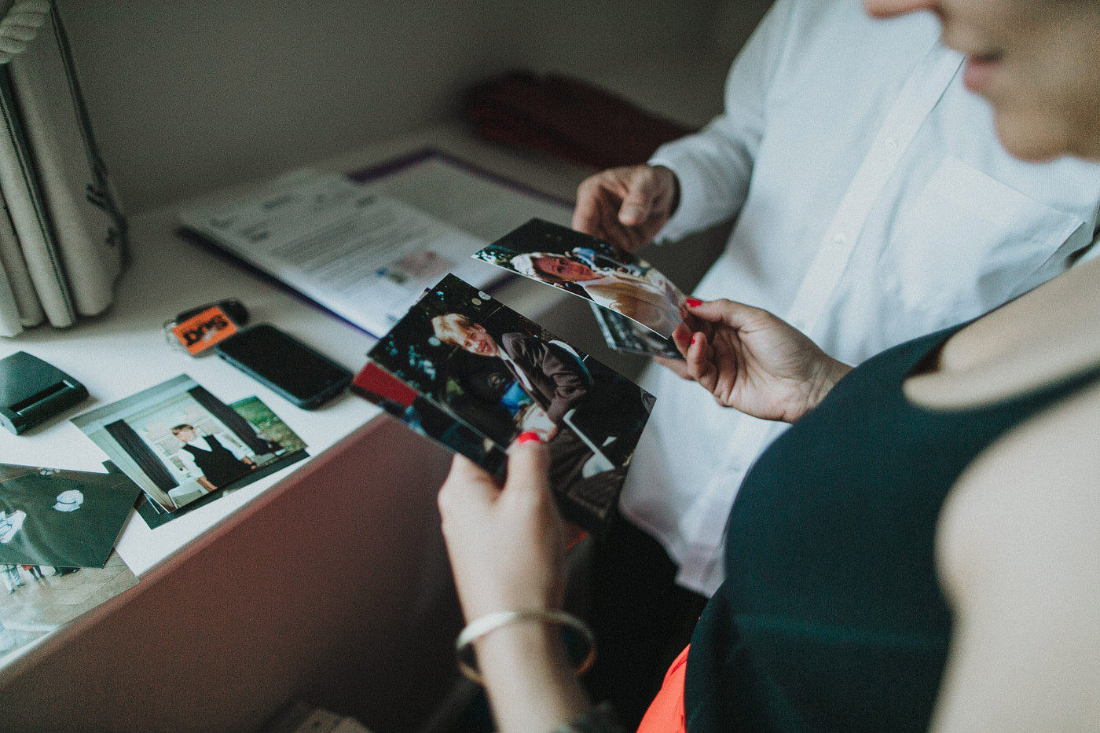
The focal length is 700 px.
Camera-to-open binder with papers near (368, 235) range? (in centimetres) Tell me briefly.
About 67.7 centimeters.
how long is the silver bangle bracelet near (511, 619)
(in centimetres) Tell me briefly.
Around 6.4 centimeters long.
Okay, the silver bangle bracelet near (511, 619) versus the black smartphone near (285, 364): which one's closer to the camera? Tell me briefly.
The silver bangle bracelet, by the look of it.
